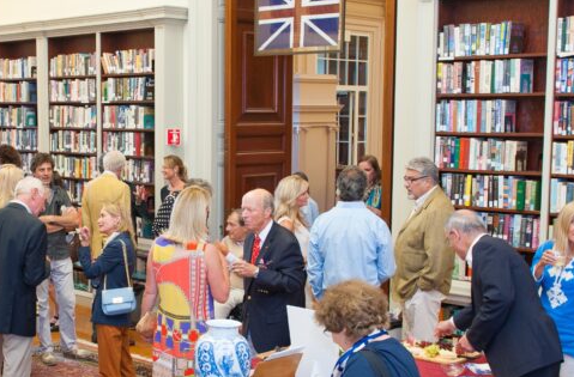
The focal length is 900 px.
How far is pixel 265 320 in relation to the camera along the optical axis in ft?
17.1

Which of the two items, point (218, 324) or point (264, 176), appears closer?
point (218, 324)

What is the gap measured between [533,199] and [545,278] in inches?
58.9

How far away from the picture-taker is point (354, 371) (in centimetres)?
295

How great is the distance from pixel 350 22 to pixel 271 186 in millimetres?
4516

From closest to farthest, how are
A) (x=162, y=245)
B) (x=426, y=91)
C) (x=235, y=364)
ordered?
(x=235, y=364), (x=162, y=245), (x=426, y=91)

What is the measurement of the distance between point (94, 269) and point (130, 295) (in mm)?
261

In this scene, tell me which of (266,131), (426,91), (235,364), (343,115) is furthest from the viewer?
(343,115)

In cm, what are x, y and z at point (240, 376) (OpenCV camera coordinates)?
(-20, 79, 377)

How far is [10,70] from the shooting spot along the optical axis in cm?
1060

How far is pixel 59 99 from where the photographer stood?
9990mm

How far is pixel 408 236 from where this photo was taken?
6.25 metres

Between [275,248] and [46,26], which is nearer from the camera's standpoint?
[275,248]

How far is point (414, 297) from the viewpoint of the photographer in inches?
252

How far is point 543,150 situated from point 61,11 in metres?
6.04

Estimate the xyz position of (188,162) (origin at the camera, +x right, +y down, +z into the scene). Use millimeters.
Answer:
(-990, -264, 9013)

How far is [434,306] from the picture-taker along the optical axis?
20.9ft

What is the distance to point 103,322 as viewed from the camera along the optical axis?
213 inches

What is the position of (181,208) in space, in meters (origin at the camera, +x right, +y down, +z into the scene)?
(-0.58, 0.11, 4.89)

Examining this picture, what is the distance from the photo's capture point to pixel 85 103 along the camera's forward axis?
31.9 feet

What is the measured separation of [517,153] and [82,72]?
501 centimetres

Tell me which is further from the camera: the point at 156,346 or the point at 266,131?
the point at 266,131

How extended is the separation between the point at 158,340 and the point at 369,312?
234cm
